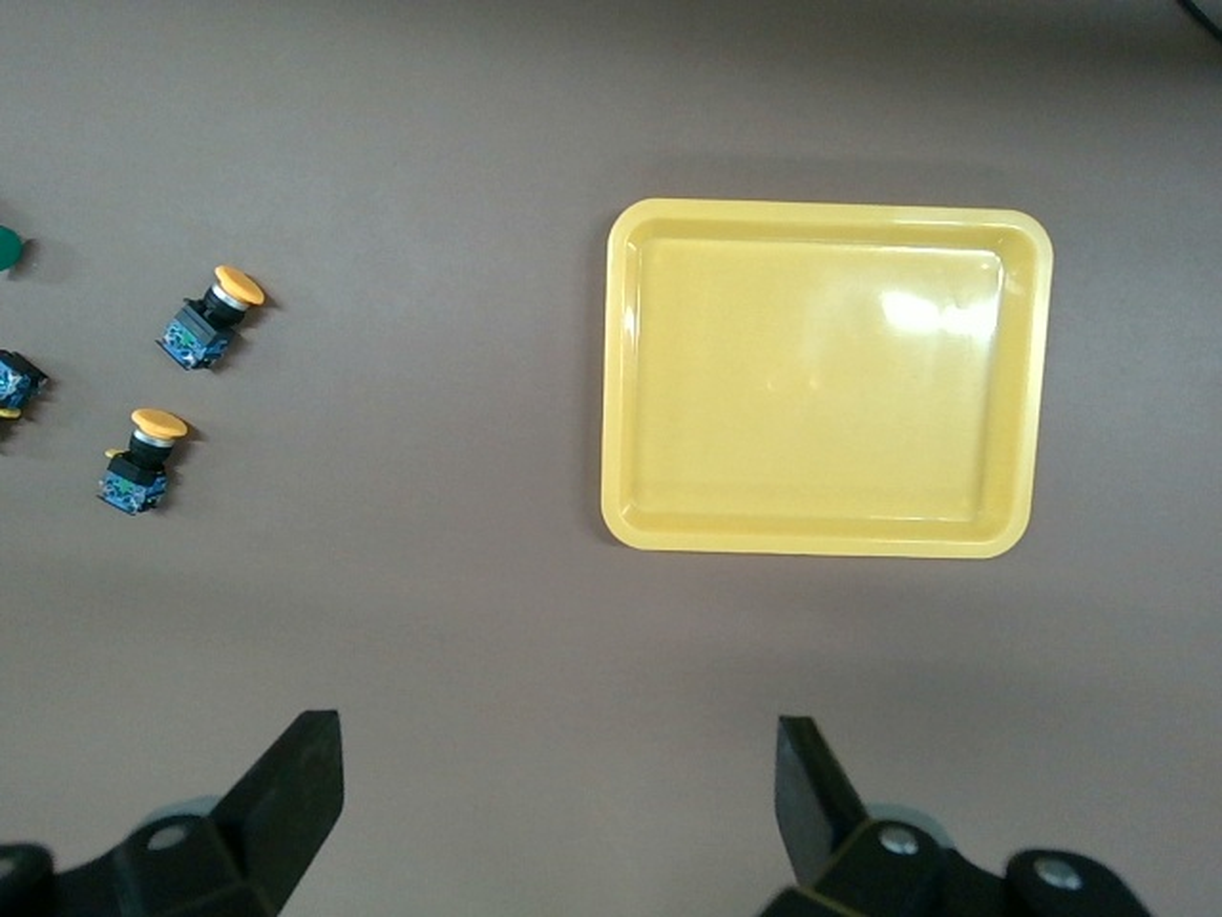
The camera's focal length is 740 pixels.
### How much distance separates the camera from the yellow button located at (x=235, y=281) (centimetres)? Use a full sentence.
Along the camera's viewing axis, the yellow button located at (x=235, y=281) is 55.6 cm out.

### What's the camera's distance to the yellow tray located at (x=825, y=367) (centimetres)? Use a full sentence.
The yellow tray located at (x=825, y=367) lies at roughly 58.5 cm from the camera.

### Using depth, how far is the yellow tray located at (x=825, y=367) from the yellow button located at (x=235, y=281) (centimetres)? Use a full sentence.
The estimated distance from the yellow button located at (x=235, y=281) to the yellow tray located at (x=825, y=367) is 45.9 cm.

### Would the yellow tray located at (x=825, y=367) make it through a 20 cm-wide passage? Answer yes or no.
No

